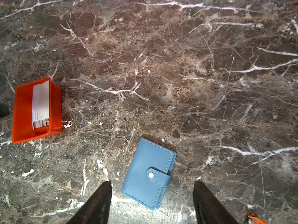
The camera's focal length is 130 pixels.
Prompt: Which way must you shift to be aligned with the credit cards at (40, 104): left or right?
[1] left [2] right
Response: [1]

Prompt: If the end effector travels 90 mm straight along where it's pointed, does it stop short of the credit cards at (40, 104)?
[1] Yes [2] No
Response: [1]

